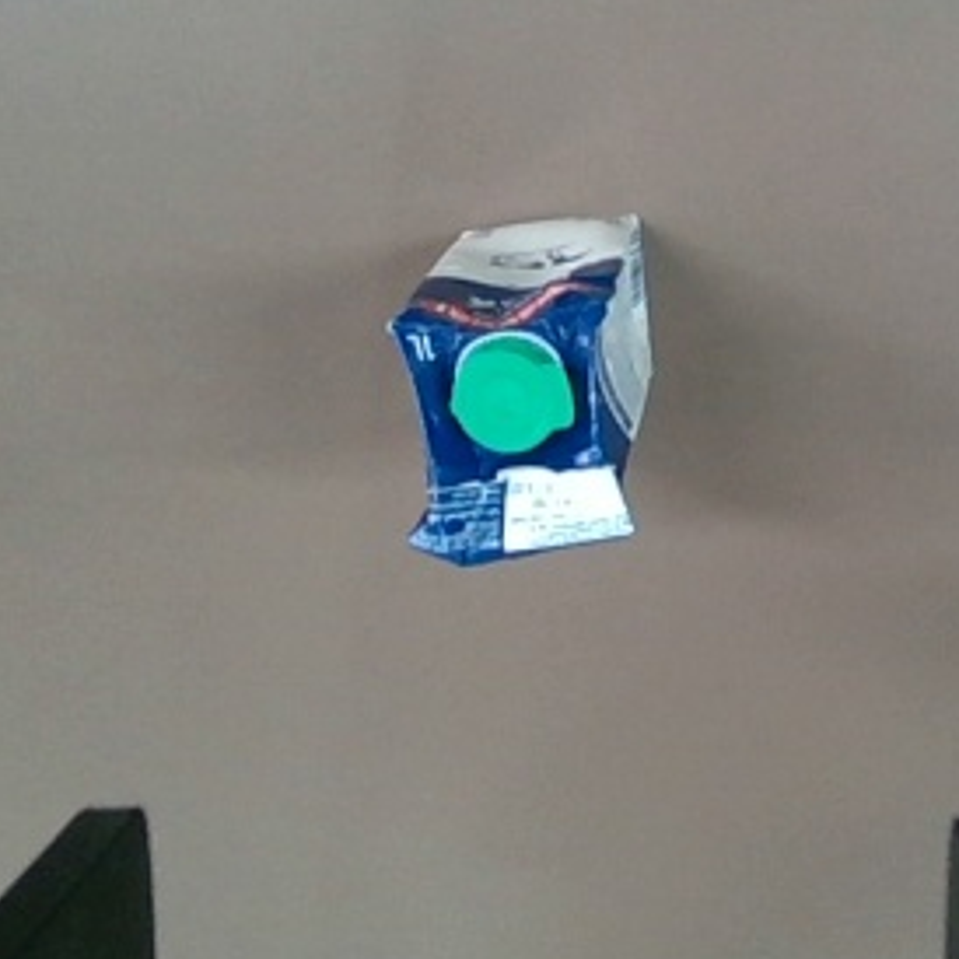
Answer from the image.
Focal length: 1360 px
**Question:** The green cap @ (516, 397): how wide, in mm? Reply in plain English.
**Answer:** Width-wise, the green cap @ (516, 397) comes in at 33 millimeters.

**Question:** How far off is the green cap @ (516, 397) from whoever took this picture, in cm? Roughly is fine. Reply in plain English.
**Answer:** From the viewpoint of this photo, the green cap @ (516, 397) is 38 centimeters away.

